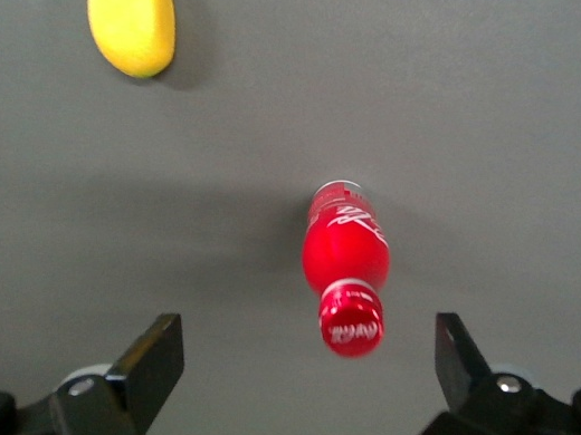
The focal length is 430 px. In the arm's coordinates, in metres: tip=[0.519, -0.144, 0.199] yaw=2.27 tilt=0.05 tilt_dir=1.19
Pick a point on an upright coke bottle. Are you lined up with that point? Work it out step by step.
Upright coke bottle: at (345, 260)
Spot straight below the gripper: (309, 256)
Gap right in the picture ≈ 0.017 m
Gap up in the picture ≈ 0.004 m
Picture right, in the arm's axes = (cos(yaw), sin(yaw)) = (cos(2.27), sin(2.27)) = (-0.644, 0.765)
Picture up, in the arm's axes = (-sin(yaw), cos(yaw)) = (-0.765, -0.644)
Move = gap right × picture right + gap up × picture up = 0.017 × (-0.644, 0.765) + 0.004 × (-0.765, -0.644) = (-0.014, 0.010) m
Goal = tip + move = (0.519, -0.144) + (-0.014, 0.010) = (0.505, -0.134) m
Length of the move = √((-0.014)² + 0.010²) = 0.017 m
Lined up (within 0.02 m)? 0.017 < 0.02, so yes
